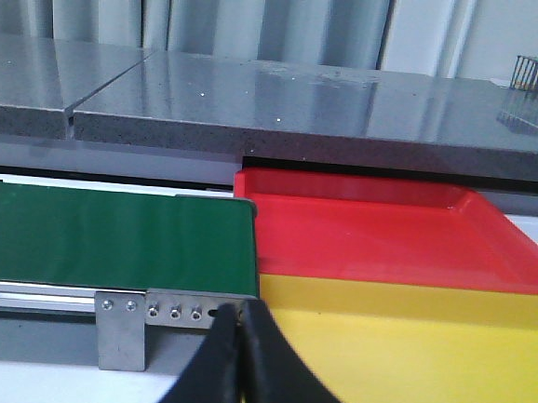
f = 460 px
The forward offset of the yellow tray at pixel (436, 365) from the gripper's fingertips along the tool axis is 8 in.
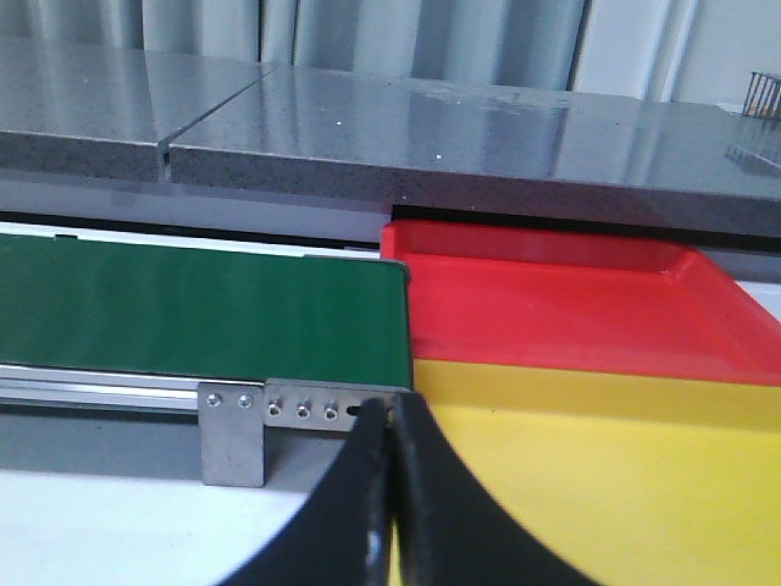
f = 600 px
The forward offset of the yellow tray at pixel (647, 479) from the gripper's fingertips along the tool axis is 8 in.
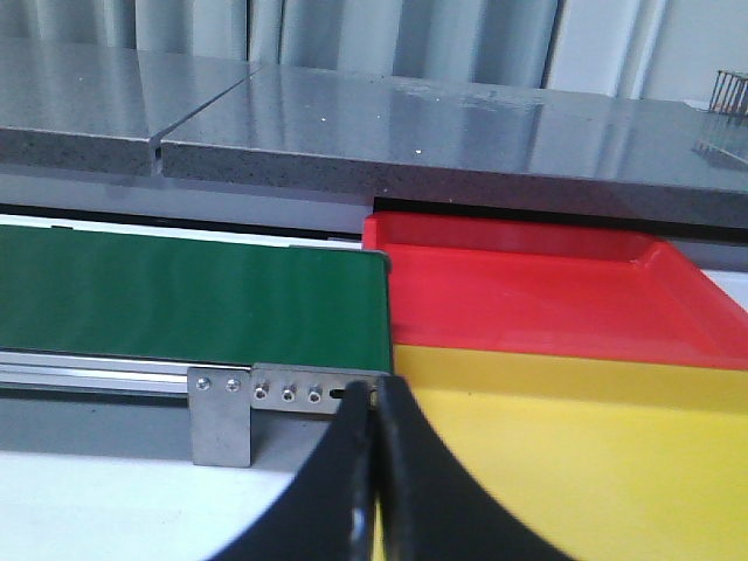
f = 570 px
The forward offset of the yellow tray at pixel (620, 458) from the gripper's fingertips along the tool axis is 8 in.
